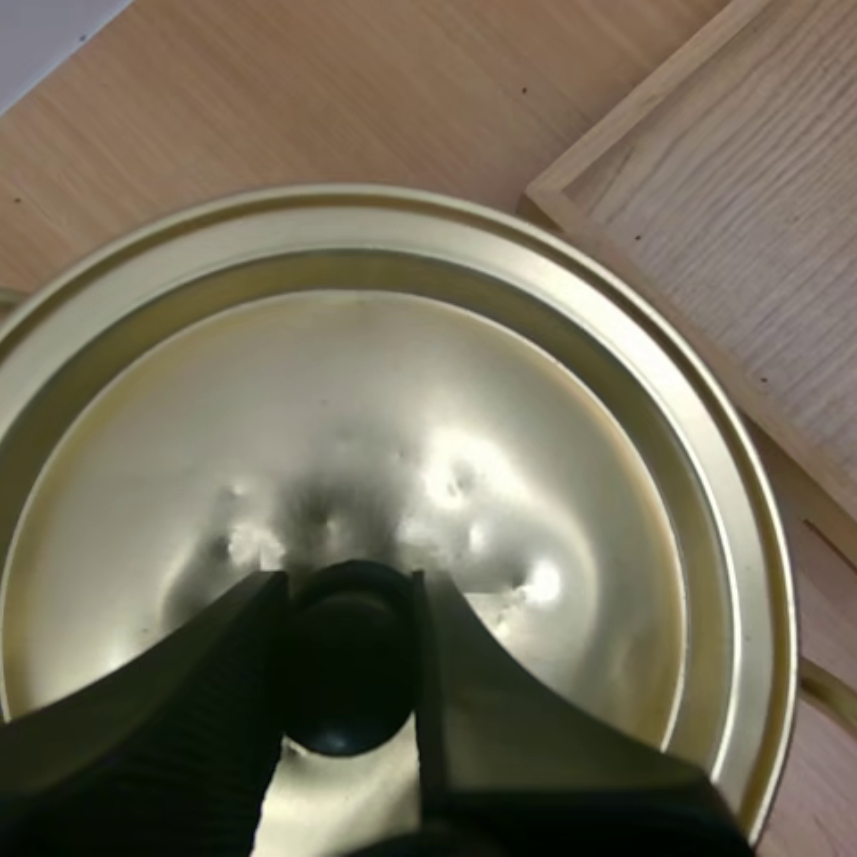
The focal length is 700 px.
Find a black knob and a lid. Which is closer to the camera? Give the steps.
Black knob: pixel (349, 698), depth ≈ 11.6 cm
Lid: pixel (377, 413), depth ≈ 14.3 cm
Comparison: 11.6 < 14.3
Answer: black knob
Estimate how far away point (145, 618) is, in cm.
14.0
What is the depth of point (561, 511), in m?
0.144
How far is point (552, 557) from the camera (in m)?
0.143
